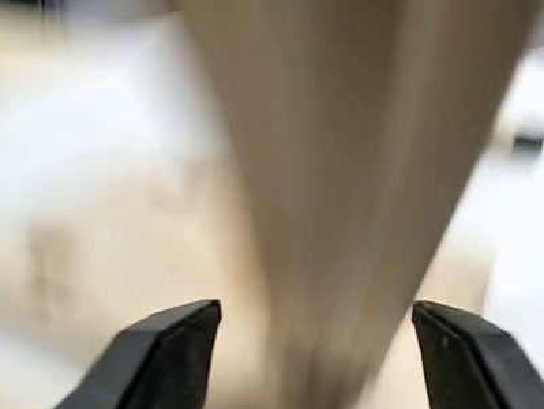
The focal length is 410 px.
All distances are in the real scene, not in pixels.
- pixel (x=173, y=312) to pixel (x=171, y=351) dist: 1.4 cm
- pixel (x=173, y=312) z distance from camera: 8.4 cm
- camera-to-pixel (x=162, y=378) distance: 6.7 cm
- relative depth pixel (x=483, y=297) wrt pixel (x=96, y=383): 14.3 cm
